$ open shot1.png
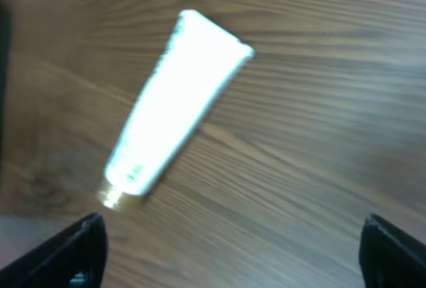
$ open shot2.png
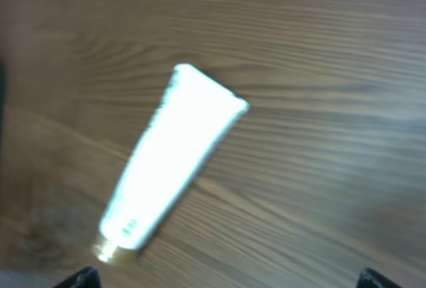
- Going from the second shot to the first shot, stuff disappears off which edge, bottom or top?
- Top
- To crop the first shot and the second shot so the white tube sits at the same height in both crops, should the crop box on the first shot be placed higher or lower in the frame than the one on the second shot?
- Higher
